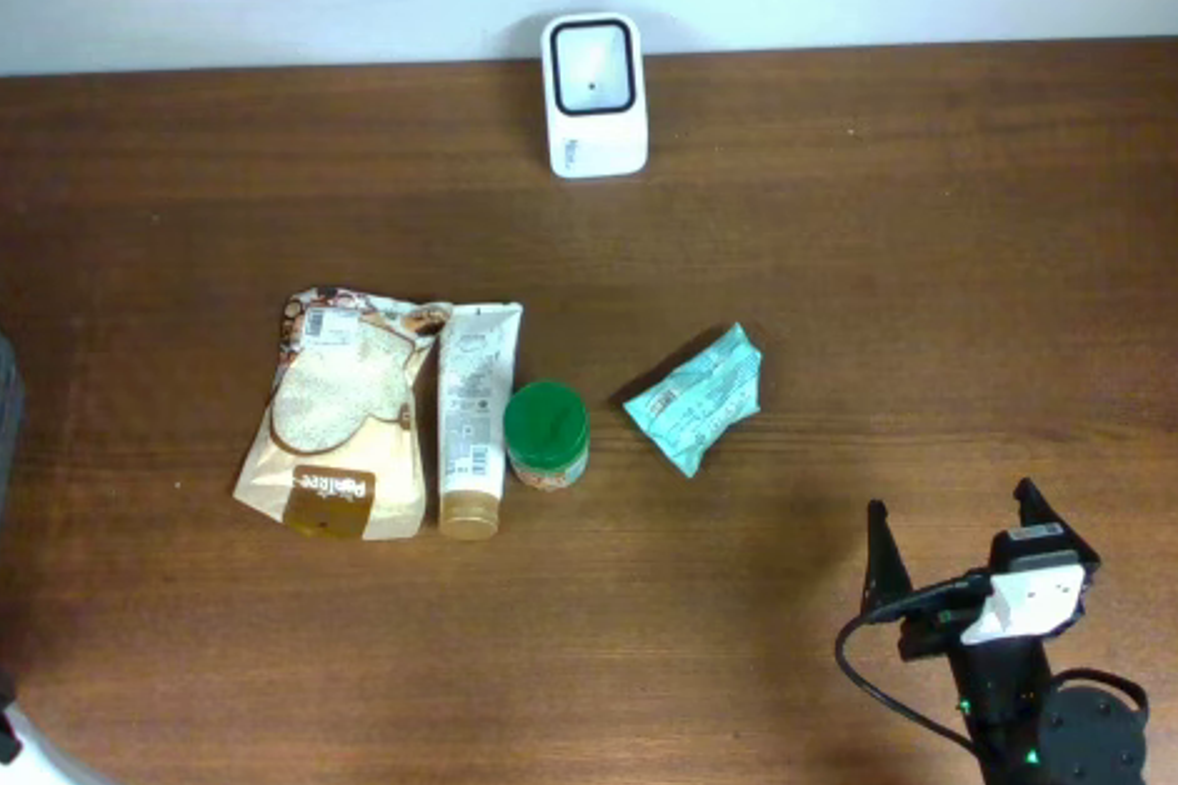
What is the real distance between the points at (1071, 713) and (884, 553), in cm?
15.6
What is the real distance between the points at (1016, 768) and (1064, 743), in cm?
4.4
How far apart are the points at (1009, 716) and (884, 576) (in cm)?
10.7
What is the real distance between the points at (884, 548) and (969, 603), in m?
0.061
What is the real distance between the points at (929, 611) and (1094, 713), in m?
0.117
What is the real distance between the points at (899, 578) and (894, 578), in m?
0.003
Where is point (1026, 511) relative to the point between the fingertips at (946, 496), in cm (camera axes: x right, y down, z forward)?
5.3, 1.0, -0.3
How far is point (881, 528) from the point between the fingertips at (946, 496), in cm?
6.0
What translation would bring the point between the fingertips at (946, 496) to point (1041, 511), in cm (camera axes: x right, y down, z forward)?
5.4, 0.8, -2.6
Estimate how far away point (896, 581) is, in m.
0.709
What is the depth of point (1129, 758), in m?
0.592
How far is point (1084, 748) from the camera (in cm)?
59.5
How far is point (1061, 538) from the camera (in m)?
0.723
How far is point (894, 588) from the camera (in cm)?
70.5
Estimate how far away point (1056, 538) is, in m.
0.724
